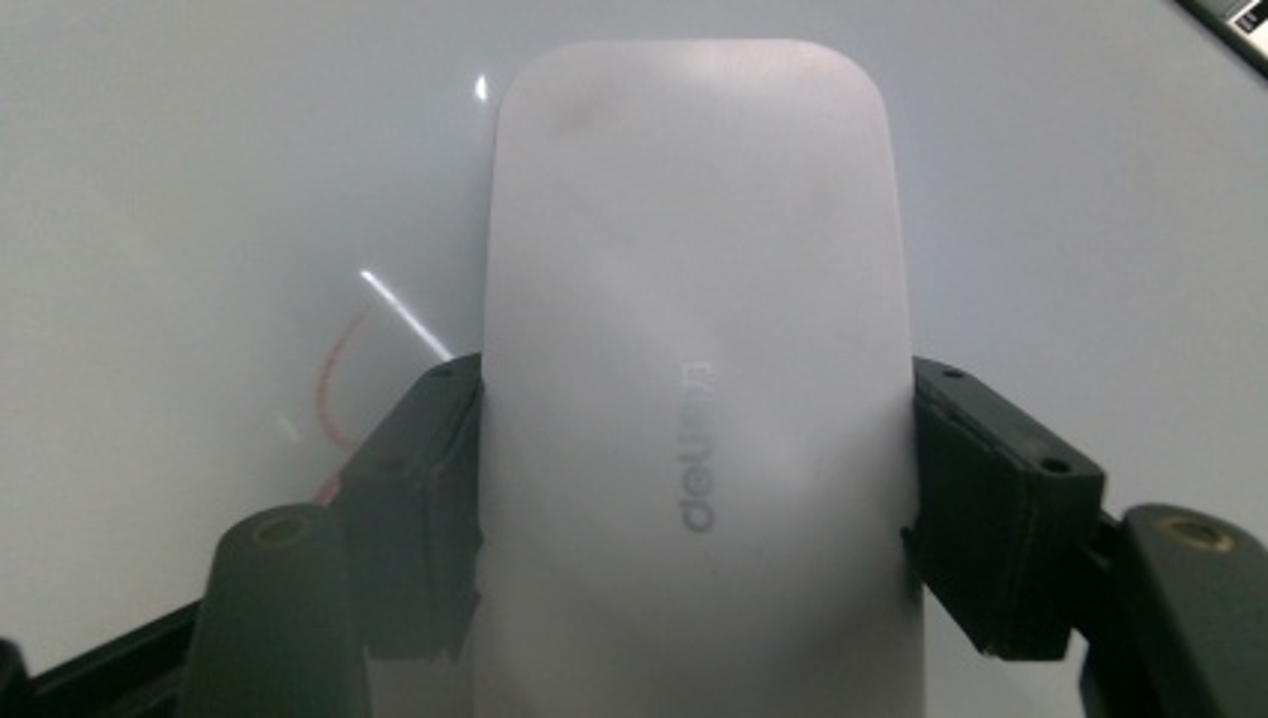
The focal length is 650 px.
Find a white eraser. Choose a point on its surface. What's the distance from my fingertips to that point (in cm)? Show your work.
Where the fingertips would meet: at (684, 396), depth ≈ 11.2 cm
White eraser: at (698, 456), depth ≈ 8.7 cm
Ahead = object depth - fingertip depth = 8.7 - 11.2 = -2.5 cm
Right of the fingertips ≈ 0.0 cm
Down from the fingertips ≈ 0.7 cm
Total distance = √(ahead² + right² + down²) = √((-2.5)² + 0.0² + 0.7²) = 2.6 cm
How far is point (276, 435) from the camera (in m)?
0.12
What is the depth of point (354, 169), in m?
0.13
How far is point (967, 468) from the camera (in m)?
0.08
